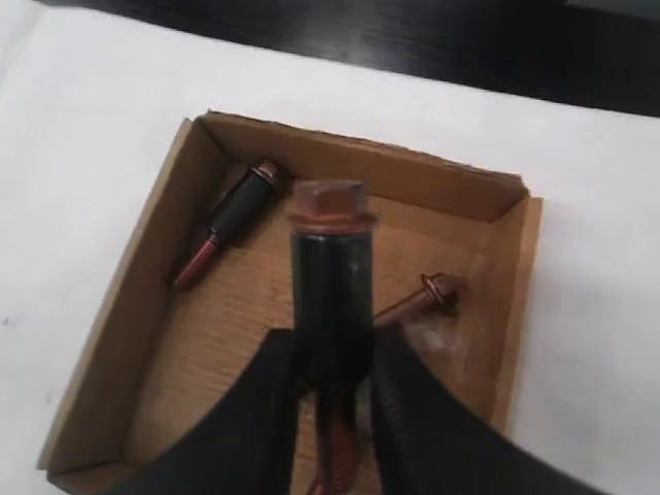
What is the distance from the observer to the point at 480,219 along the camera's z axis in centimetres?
23.7

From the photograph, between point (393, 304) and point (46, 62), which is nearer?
point (393, 304)

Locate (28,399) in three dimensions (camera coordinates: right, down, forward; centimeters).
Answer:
(-14.0, 8.1, 23.6)

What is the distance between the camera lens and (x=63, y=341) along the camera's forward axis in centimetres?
24.3

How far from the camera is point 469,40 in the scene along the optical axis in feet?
0.917

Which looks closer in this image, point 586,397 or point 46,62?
point 586,397

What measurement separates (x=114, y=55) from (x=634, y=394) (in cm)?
31.4

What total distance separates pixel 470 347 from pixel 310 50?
7.13 inches

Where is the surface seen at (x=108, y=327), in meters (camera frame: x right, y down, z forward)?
(-0.089, 0.041, 0.205)

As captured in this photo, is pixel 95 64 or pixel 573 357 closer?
pixel 573 357

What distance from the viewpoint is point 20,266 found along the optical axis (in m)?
0.259

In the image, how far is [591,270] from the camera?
9.03 inches

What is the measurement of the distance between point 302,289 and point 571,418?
0.528 feet

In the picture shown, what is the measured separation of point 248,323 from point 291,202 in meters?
0.063

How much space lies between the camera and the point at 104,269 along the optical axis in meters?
0.254

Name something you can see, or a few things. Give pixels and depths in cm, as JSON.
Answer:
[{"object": "box", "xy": [361, 155], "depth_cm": 22.3}]

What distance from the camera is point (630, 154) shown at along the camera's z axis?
0.805 feet

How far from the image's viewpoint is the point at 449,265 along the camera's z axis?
235 mm
